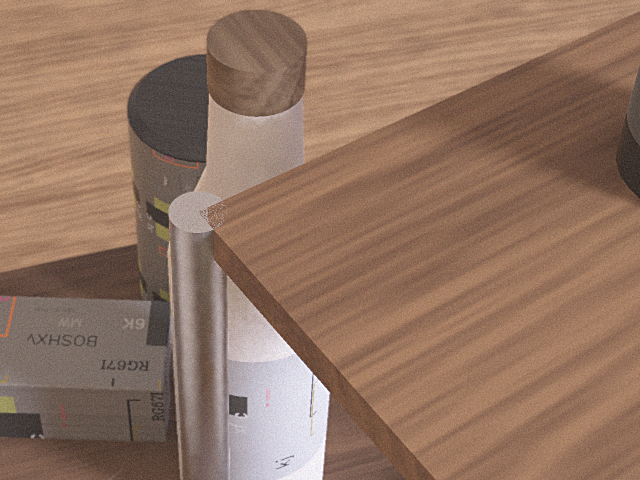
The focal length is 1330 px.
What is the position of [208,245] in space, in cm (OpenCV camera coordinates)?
(-2.9, 0.1, 34.5)

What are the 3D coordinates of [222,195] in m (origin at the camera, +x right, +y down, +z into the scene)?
(-0.031, -0.014, 0.424)

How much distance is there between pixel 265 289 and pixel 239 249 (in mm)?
15

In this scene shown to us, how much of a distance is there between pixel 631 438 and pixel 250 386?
190 millimetres

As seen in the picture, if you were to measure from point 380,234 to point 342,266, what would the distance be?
0.01 metres

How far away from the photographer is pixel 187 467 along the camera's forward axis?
0.42 m

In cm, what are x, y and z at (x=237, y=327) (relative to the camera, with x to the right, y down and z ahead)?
(-2.8, 2.9, 44.5)

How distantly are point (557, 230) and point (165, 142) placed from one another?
0.715 feet

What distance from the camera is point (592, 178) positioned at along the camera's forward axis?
36.2 cm

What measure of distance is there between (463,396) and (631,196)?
0.09 m

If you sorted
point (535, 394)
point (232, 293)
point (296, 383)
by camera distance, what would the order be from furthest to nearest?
point (296, 383) → point (232, 293) → point (535, 394)

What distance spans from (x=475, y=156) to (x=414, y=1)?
1934 mm

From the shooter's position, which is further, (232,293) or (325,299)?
(232,293)

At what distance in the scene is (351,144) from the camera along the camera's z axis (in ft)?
1.20

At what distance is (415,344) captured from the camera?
1.046 feet

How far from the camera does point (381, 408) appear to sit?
30.5cm

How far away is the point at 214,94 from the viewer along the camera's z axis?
0.40 meters

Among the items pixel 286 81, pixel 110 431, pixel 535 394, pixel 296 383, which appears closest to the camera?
pixel 535 394

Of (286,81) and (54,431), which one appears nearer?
(286,81)

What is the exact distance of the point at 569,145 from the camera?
370mm

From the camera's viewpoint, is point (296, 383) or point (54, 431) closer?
point (296, 383)

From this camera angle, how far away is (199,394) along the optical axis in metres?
0.39

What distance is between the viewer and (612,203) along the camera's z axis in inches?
13.99
